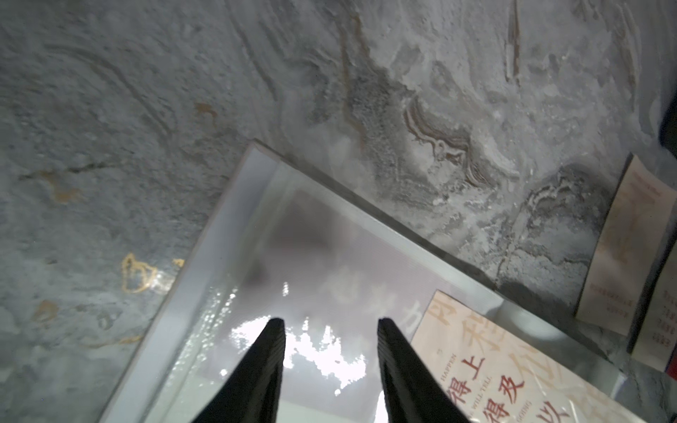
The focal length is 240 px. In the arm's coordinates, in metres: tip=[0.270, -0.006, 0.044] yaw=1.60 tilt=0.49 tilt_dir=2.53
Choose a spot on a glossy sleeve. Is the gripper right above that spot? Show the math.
Glossy sleeve: at (311, 256)
Where the gripper would land: (316, 300)
Error right in the picture: about -0.003 m
Error up in the picture: about 0.022 m
Picture right, in the arm's axes = (cos(yaw), sin(yaw)) = (cos(1.60), sin(1.60)) = (-0.029, 1.000)
Picture up, in the arm's axes = (-sin(yaw), cos(yaw)) = (-1.000, -0.029)
Move = error right * picture right + error up * picture up = -0.003 * (-0.029, 1.000) + 0.022 * (-1.000, -0.029) = (-0.022, -0.004) m
Goal = tip + move = (0.270, -0.006) + (-0.022, -0.004) = (0.248, -0.010) m
Length of the move = sqrt((-0.022)^2 + (-0.004)^2) = 0.022 m
Lined up (within 0.02 m)? 0.022 >= 0.02, so no
